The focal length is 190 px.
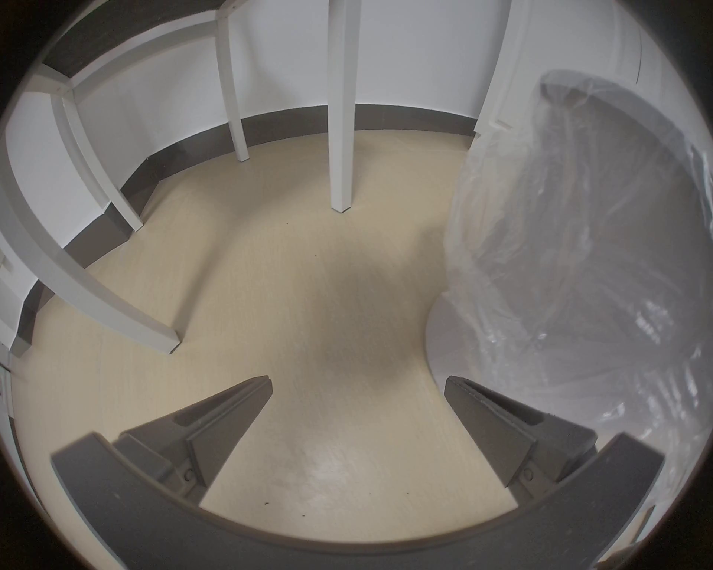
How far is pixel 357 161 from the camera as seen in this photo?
429mm

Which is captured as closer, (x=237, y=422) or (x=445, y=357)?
(x=237, y=422)

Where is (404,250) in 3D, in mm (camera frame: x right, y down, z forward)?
(75, -52, 285)

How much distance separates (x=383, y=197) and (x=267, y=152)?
38.1cm

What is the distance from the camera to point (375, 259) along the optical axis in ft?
0.892

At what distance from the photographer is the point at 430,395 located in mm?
184

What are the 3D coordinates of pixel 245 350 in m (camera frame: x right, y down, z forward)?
(-0.127, 0.076, 0.196)

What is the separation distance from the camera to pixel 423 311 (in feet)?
0.770

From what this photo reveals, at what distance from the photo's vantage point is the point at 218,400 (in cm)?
5.8

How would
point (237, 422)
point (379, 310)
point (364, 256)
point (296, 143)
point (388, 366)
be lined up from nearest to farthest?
point (237, 422) < point (388, 366) < point (379, 310) < point (364, 256) < point (296, 143)

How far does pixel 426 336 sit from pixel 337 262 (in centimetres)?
15.1

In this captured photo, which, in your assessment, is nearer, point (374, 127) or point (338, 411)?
point (338, 411)

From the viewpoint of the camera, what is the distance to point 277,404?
17.1 cm

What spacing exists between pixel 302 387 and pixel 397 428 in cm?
10.8

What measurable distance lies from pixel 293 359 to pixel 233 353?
0.075m

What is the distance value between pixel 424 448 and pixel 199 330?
11.73 inches

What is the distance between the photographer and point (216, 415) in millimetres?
50

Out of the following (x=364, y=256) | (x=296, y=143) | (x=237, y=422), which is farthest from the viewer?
(x=296, y=143)

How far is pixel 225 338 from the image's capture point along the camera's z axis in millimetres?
200

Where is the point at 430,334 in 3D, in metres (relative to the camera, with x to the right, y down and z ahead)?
(0.090, 0.060, 0.216)

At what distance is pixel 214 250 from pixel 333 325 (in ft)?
0.758

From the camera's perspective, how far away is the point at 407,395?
184mm
